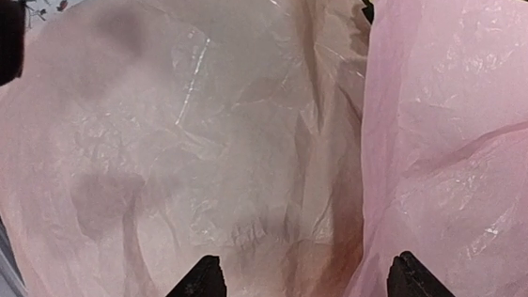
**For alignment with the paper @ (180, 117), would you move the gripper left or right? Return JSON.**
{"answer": "left"}

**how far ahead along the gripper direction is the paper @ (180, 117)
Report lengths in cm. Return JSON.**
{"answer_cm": 9.3}

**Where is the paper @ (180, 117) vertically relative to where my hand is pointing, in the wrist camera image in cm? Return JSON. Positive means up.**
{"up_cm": 0.7}

